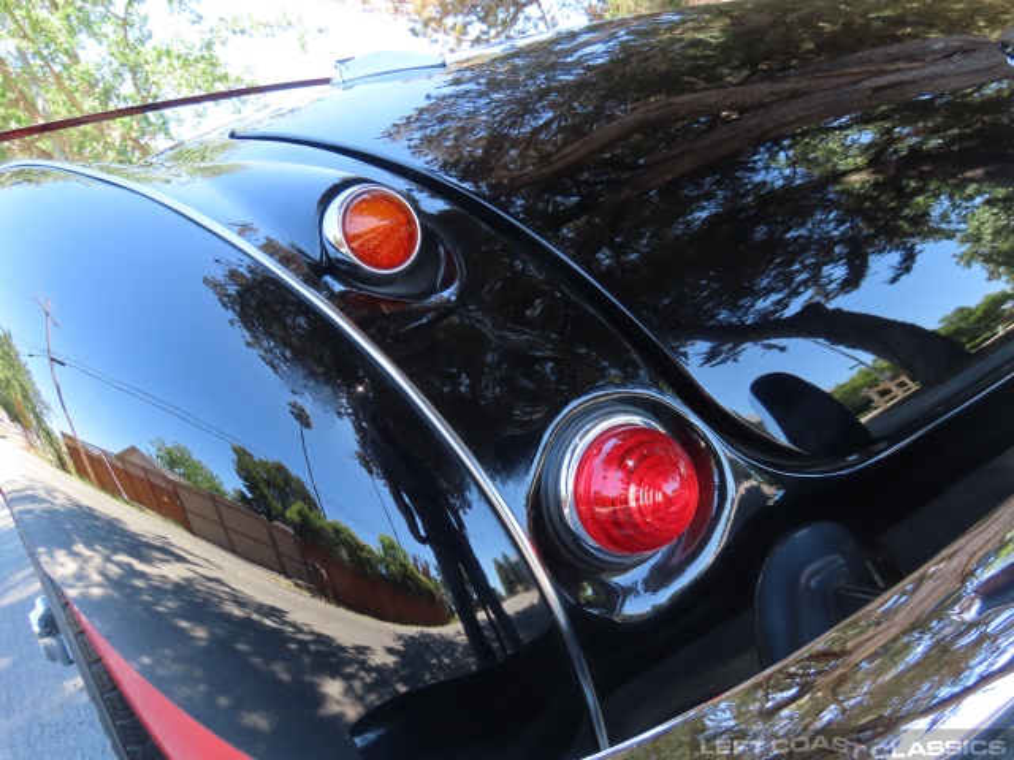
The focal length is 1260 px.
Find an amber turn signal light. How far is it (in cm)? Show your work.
Pixel: (373, 228)
Edges: (330, 203), (417, 252)
Size in the image = √((417 − 330)² + (252 − 203)²) = 100 px
True size ≈ 7.4 cm
Depth = focal length × true size ÷ size in the image = 1260 × 7.4 ÷ 100 = 93.2 cm
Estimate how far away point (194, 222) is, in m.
0.961
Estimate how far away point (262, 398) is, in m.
0.858
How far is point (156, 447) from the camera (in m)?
0.906
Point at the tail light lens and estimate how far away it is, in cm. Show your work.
Pixel: (629, 488)
Edges: (604, 423), (653, 550)
Size in the image = √((653 − 604)² + (550 − 423)²) = 136 px
True size ≈ 9.1 cm
Depth = focal length × true size ÷ size in the image = 1260 × 9.1 ÷ 136 = 84.3 cm
